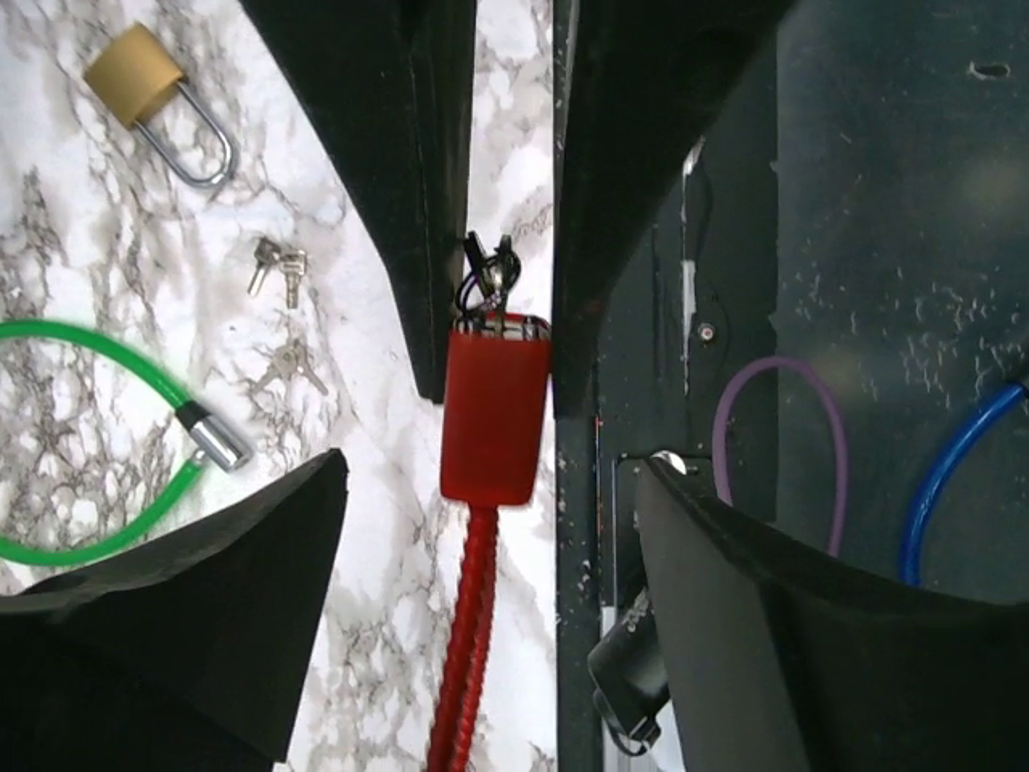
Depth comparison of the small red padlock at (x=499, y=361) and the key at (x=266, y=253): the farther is the key.
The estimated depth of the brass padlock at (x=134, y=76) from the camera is 423mm.
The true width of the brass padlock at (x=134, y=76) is 48mm.
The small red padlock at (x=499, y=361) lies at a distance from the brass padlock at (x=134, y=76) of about 461mm.
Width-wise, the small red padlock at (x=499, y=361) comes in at 17mm.
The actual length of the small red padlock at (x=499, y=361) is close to 33mm.
